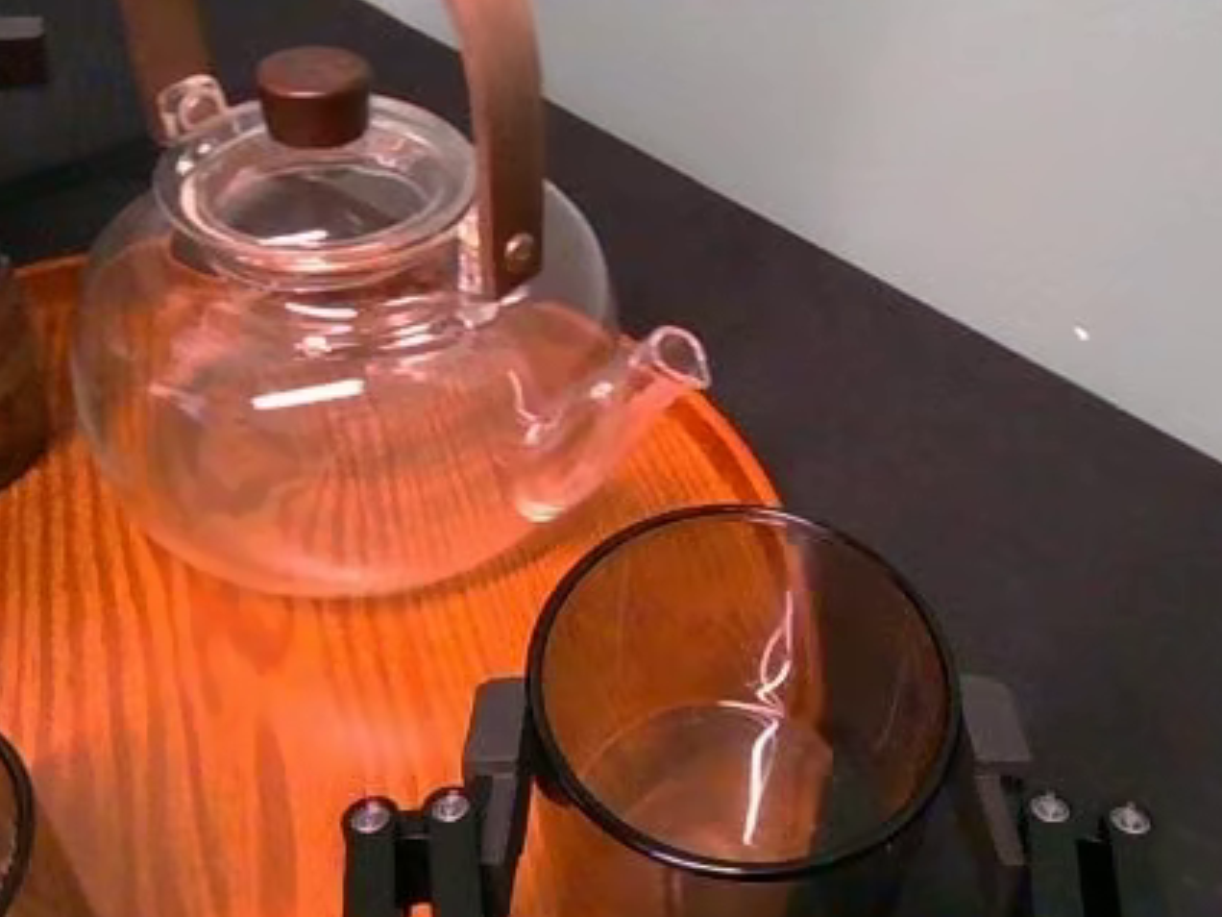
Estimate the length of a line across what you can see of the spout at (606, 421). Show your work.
Real span ≈ 2.0 cm
Endpoints: (578, 391), (630, 448)
Apparent span = sqrt((630 - 578)^2 + (448 - 391)^2) = 77 px
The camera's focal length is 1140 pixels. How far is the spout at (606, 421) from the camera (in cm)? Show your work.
Distance = focal length * real span / apparent span = 1140 * 2.0 / 77 = 29.6 cm
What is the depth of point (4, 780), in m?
0.19
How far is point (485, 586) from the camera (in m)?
0.30
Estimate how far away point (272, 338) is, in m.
0.26
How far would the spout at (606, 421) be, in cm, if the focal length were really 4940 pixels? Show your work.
Distance = focal length * real span / apparent span = 4940 * 2.0 / 77 = 128.3 cm
